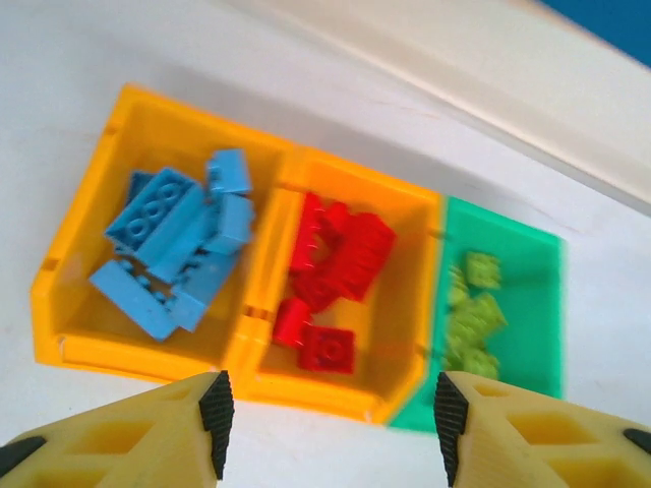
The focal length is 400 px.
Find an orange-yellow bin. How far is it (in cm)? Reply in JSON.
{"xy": [155, 132], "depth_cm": 28.3}
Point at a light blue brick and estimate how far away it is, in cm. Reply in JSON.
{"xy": [123, 289], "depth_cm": 26.4}
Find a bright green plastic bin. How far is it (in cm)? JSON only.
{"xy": [527, 348], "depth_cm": 33.4}
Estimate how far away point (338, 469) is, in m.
0.314
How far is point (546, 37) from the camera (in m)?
0.363
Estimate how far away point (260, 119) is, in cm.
36.6
